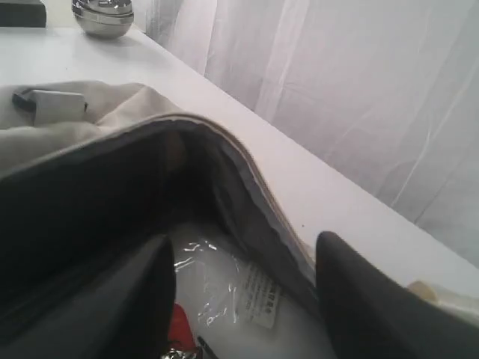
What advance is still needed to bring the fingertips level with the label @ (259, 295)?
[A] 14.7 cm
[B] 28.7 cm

[A]

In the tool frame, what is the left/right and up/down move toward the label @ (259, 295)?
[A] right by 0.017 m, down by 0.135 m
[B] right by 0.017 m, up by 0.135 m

[A]

